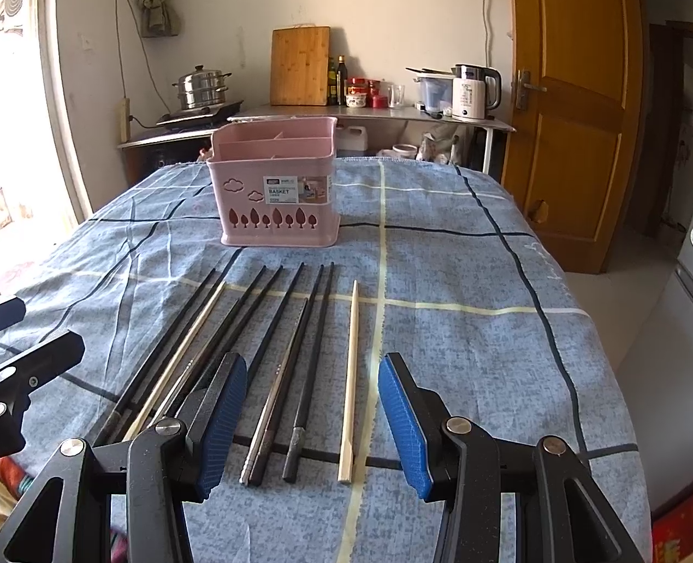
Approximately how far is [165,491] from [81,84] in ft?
5.676

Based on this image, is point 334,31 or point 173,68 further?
point 173,68

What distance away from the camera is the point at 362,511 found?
6.26 inches

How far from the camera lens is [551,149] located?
125.6cm

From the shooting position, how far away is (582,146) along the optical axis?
121.0cm

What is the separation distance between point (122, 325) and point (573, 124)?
1.734m

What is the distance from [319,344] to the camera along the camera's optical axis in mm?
266

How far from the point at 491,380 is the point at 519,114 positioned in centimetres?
140.8

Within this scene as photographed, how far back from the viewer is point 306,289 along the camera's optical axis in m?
0.330

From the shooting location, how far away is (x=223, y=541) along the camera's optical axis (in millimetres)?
136

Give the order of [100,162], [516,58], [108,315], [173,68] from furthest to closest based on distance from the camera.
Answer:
[173,68] > [100,162] > [516,58] > [108,315]

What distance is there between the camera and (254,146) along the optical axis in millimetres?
376

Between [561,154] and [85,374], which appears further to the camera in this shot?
[561,154]

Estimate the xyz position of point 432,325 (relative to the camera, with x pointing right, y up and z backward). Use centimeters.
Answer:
(7.6, -3.8, -28.7)

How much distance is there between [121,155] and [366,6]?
4.816 ft

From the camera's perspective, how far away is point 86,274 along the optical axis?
0.345m

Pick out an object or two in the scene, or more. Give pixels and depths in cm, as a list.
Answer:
- chopsticks [296,349]: 26.3 cm

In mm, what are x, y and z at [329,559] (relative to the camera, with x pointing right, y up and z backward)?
(-4, -149, -134)
